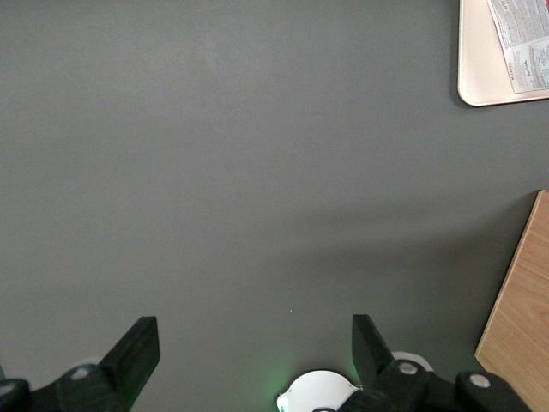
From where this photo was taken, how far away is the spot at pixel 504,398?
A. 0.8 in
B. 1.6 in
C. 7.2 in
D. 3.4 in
D
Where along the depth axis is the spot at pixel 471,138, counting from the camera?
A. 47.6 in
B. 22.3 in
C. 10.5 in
B
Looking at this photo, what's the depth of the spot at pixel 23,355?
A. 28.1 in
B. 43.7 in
A
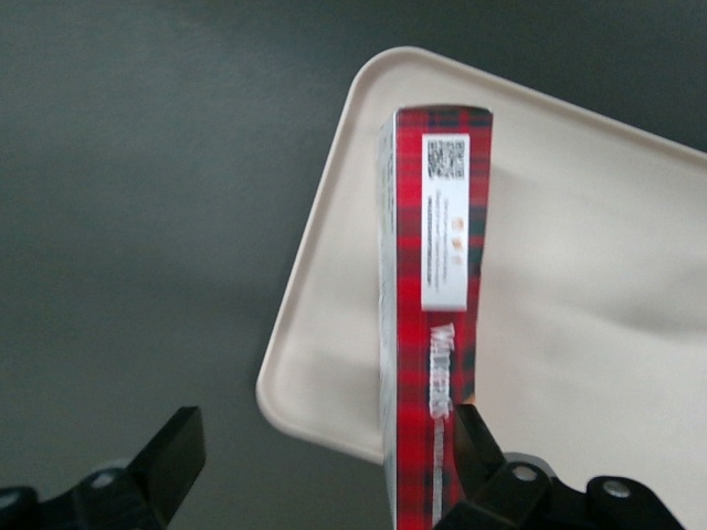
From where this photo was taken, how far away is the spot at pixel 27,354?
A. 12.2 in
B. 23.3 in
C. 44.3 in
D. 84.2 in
A
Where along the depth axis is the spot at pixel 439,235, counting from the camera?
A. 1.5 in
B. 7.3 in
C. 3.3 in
B
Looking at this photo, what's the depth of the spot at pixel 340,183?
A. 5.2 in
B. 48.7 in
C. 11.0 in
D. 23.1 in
C
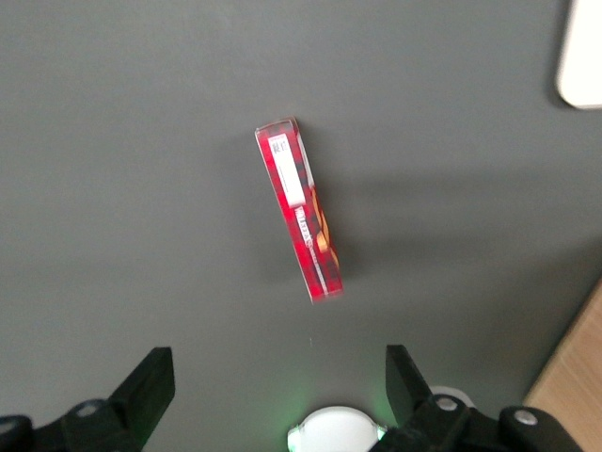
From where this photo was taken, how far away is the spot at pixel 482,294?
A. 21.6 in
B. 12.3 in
A
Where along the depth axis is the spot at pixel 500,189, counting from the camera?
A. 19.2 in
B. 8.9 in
A
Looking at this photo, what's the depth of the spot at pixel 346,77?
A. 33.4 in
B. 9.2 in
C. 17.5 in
C
